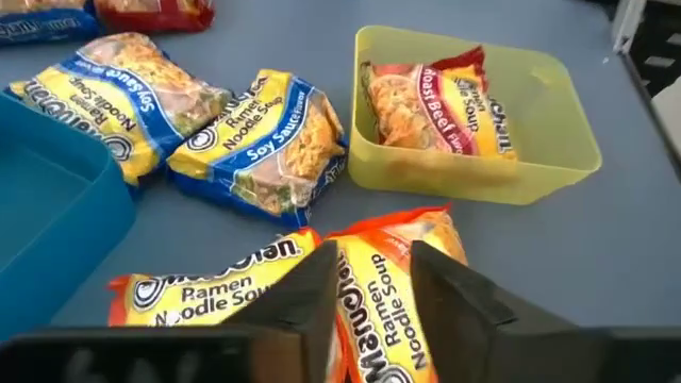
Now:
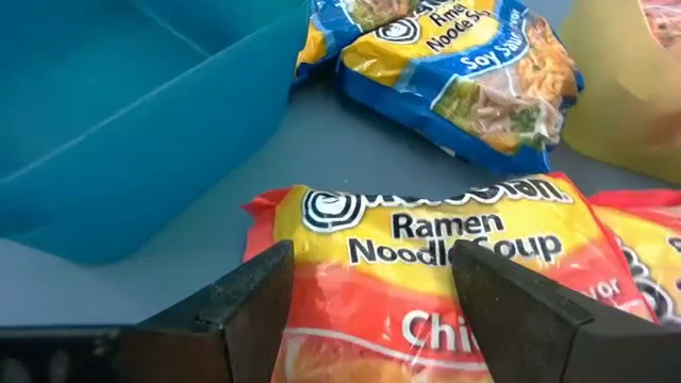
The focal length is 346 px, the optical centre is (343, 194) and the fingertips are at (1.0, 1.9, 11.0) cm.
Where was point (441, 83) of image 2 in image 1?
[231, 176]
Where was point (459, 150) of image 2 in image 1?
[255, 215]
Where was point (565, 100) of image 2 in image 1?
[333, 159]
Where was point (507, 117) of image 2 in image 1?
[274, 193]
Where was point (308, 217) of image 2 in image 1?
[135, 301]
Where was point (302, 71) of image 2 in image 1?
[143, 179]
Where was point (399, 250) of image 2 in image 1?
[183, 309]
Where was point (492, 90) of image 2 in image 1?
[259, 178]
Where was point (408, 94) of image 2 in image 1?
[216, 183]
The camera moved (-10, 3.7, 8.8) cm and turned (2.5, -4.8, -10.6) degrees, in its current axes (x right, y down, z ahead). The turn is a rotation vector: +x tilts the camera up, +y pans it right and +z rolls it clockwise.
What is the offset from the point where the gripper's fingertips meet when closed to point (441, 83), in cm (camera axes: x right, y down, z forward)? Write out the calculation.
Same point in image 1: (231, 176)
Lens distortion: small
With the camera's turn undone = (231, 176) rotated by (-2.5, 4.8, 10.6) degrees = (266, 174)
Shift in x = 266 - 441 = -175 px
Pixels from centre = 266 - 343 = -77 px
Depth = (focal length * move right - pixels from centre * move ahead) / shift = (346 * (-10) - (-77) * 8.8) / (-175) = (-3460 - (-677.6)) / (-175) = -2782.4 / (-175) = 15.9 cm
Right of the camera = (x - centre x) * depth / focal length = (441 - 343) * 15.9 / 346 = 4.5 cm
Down from the camera = (y - centre y) * depth / focal length = (83 - 194) * 15.9 / 346 = -5.1 cm
Offset = (right, down, depth) - fingertips = (4.5, -5.1, 15.9) - (1.0, 1.9, 11.0) = (3.5, -7.0, 4.9) cm
Between the fingers? no
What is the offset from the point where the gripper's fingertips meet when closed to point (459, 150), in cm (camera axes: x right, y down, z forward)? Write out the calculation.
Same point in image 1: (255, 215)
Lens distortion: small
With the camera's turn undone = (255, 215) rotated by (-2.5, 4.8, 10.6) degrees = (281, 216)
Shift in x = 281 - 459 = -178 px
Pixels from centre = 281 - 343 = -62 px
Depth = (focal length * move right - pixels from centre * move ahead) / shift = (346 * (-10) - (-62) * 8.8) / (-178) = (-3460 - (-545.6)) / (-178) = -2914.4 / (-178) = 16.4 cm
Right of the camera = (x - centre x) * depth / focal length = (459 - 343) * 16.4 / 346 = 5.5 cm
Down from the camera = (y - centre y) * depth / focal length = (150 - 194) * 16.4 / 346 = -2.1 cm
Offset = (right, down, depth) - fingertips = (5.5, -2.1, 16.4) - (1.0, 1.9, 11.0) = (4.5, -4.0, 5.4) cm
Between the fingers? no
